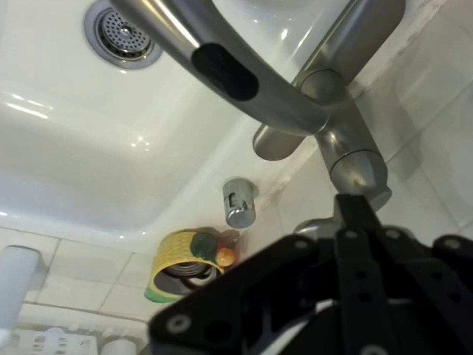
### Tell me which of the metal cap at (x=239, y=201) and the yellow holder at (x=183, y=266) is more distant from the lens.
the yellow holder

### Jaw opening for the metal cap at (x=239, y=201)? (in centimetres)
Around 4.3 centimetres across.

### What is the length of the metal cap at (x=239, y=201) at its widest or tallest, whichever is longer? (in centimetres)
About 7.7 centimetres.

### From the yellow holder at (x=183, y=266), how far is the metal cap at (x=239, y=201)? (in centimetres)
Approximately 18.4 centimetres.

